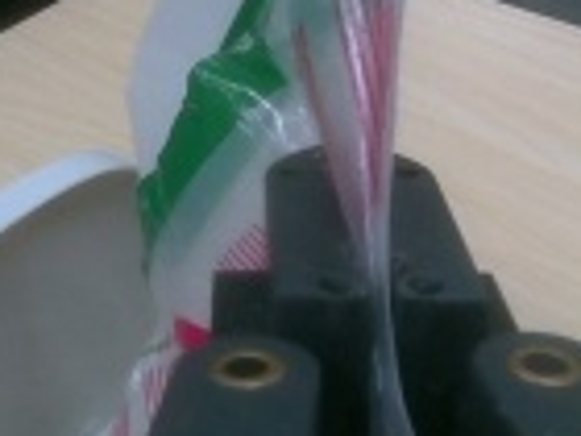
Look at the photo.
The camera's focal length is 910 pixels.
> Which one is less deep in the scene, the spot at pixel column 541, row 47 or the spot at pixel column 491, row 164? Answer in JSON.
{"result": "spot at pixel column 491, row 164"}
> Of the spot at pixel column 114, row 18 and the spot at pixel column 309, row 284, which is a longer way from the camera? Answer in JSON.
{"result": "spot at pixel column 114, row 18"}
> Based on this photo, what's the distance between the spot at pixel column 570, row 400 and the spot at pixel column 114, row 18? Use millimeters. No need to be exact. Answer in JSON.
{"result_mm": 555}
